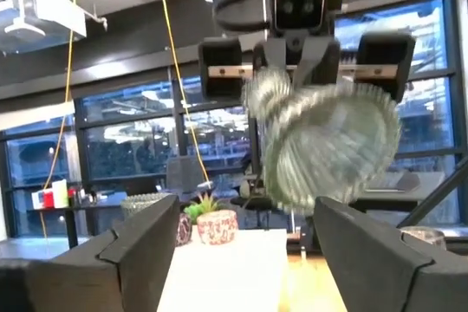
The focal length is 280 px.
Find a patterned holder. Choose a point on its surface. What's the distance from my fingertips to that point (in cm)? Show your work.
Where the fingertips would meet: pixel (246, 208), depth: about 11.0 cm
Patterned holder: pixel (218, 226), depth: about 41.0 cm
Forward = object depth - fingertip depth = 41.0 - 11.0 = 30.0 cm
Right of the fingertips: about -1.2 cm
Down from the fingertips: about 8.0 cm
Straight-line distance = sqrt(forward^2 + right^2 + down^2) = sqrt(30.0^2 + (-1.2)^2 + 8.0^2) = 31.1 cm
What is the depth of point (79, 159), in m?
3.81
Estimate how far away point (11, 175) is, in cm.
406.8
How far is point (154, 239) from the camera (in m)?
0.08
